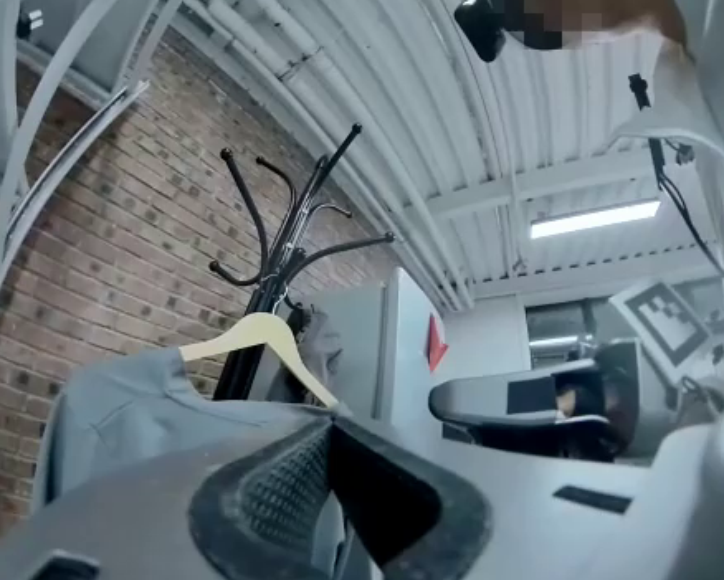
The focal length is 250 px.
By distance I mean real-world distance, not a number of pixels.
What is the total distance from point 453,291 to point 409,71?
7.786ft

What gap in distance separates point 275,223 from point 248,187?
214 millimetres

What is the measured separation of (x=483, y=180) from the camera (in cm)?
200.7

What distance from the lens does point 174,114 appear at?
717 millimetres

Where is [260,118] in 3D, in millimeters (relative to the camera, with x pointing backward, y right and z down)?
(-1135, -530, -953)

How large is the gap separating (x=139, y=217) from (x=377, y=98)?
5.181ft

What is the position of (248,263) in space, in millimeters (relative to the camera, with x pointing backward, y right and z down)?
(-978, -475, -114)

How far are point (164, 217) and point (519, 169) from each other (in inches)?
95.36

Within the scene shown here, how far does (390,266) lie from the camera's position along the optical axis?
2257 millimetres

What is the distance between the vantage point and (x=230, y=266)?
0.898m

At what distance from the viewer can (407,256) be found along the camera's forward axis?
8.223 ft

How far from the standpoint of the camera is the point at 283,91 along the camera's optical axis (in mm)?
1034

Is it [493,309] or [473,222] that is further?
[493,309]

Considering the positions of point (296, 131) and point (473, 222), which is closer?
point (296, 131)

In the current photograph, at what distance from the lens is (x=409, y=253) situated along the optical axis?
7.843 feet

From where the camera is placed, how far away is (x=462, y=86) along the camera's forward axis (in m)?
1.324

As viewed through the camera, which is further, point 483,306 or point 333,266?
point 483,306
